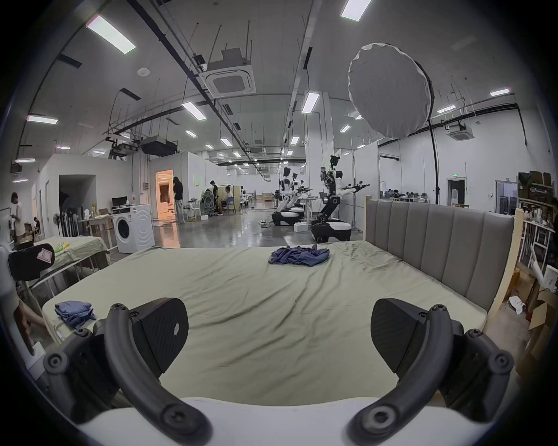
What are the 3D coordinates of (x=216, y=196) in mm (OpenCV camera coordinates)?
(-2769, -1202, 6923)

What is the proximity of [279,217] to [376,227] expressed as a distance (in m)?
3.335

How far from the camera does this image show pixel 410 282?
1.857 ft

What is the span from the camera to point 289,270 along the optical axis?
83.5 centimetres

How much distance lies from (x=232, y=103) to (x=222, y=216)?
507.1 cm

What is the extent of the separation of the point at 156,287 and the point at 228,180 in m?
7.644

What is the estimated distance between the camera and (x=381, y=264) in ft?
2.567

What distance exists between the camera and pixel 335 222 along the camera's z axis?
2.792m

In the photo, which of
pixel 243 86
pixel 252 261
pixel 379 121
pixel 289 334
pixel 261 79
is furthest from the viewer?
pixel 261 79

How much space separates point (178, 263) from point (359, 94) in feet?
6.475

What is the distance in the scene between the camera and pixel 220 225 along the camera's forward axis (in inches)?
187.64

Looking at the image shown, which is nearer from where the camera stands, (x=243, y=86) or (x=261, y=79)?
(x=243, y=86)

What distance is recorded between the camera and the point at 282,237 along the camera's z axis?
10.803 feet

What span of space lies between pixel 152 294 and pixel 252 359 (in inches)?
21.12

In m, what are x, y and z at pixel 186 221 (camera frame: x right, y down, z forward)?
(-3.672, -0.076, 5.894)

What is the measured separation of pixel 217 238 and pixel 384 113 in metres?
3.470

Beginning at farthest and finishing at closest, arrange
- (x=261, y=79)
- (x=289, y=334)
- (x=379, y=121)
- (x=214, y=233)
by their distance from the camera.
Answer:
(x=261, y=79)
(x=214, y=233)
(x=379, y=121)
(x=289, y=334)

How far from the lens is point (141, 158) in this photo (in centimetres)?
536.7

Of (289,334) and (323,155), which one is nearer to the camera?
(289,334)

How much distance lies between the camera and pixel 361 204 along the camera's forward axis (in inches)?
125.71

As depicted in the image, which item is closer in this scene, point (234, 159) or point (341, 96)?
point (341, 96)

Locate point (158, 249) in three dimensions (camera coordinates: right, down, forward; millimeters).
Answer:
(-1026, 226, 1158)

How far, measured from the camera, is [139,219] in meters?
2.263
